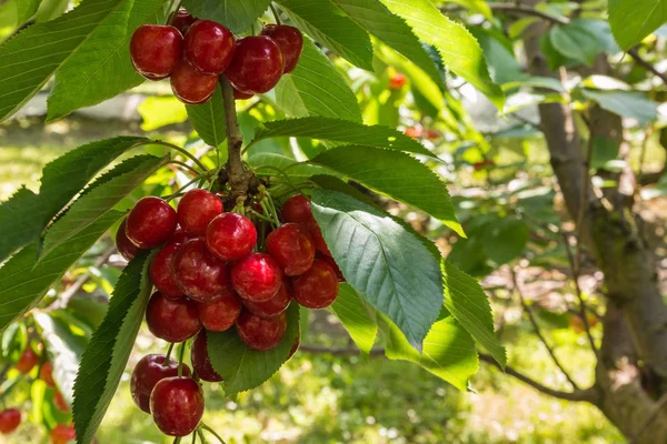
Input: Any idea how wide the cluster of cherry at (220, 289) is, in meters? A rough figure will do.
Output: 0.09 m
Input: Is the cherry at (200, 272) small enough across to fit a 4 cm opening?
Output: yes
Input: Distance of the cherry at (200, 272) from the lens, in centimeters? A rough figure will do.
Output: 41 cm
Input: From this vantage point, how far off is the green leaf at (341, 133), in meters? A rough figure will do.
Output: 0.44 m
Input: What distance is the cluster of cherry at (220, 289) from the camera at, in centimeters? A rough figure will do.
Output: 42 cm
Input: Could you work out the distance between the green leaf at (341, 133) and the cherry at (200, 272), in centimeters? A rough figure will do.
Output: 8 cm
